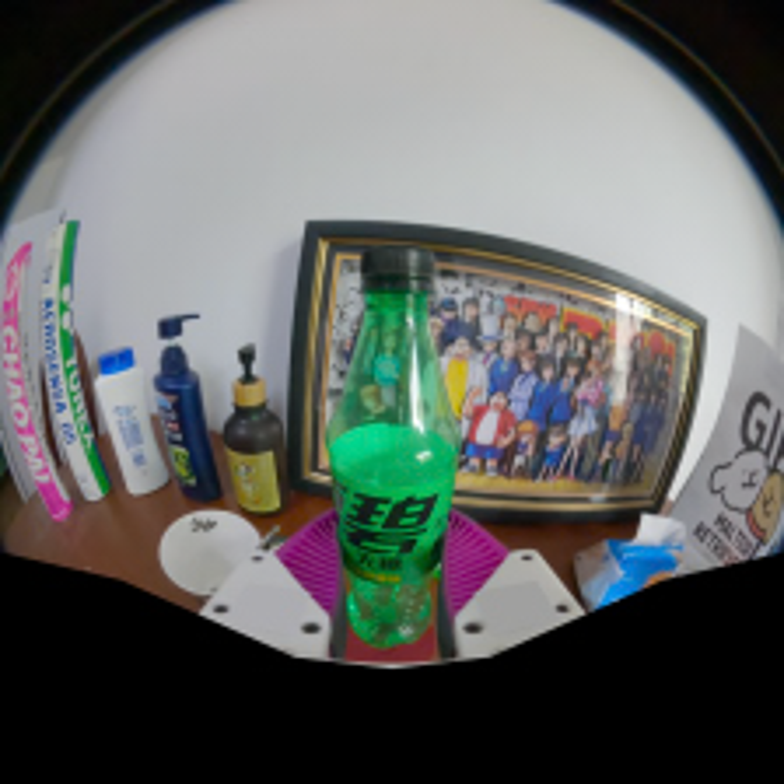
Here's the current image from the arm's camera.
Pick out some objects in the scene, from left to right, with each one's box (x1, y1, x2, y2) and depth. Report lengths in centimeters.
1. dark blue pump bottle: [154, 315, 220, 500]; 30.0 cm
2. white round disc: [158, 511, 259, 595]; 20.4 cm
3. brown pump bottle: [224, 343, 290, 514]; 30.0 cm
4. framed picture: [287, 220, 707, 522]; 33.6 cm

